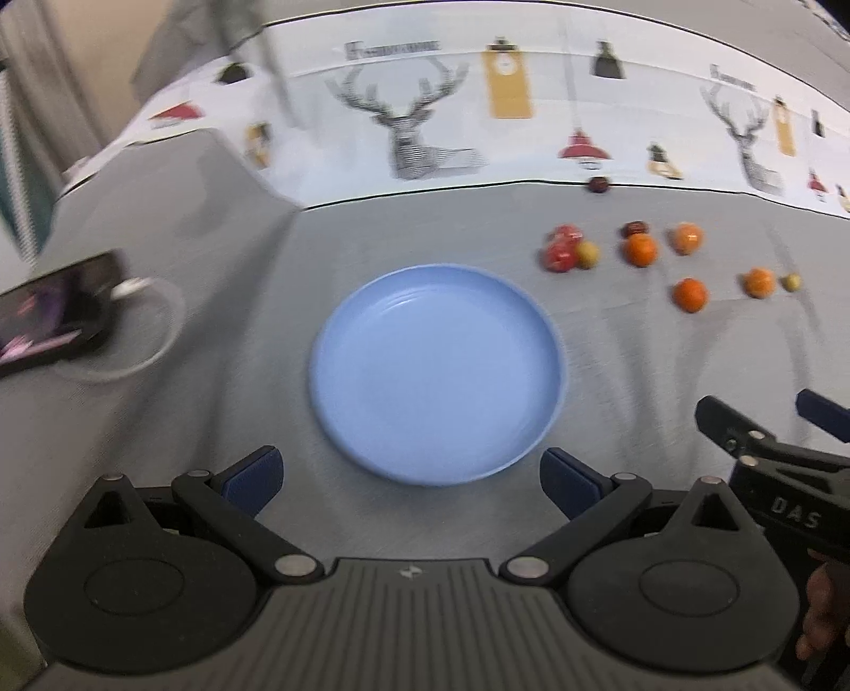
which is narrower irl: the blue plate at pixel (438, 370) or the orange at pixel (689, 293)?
The orange
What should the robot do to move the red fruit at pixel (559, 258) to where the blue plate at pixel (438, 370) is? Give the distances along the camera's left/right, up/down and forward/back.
Left by 126 mm, down by 110 mm, back by 51 mm
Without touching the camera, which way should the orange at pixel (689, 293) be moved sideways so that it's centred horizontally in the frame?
Left
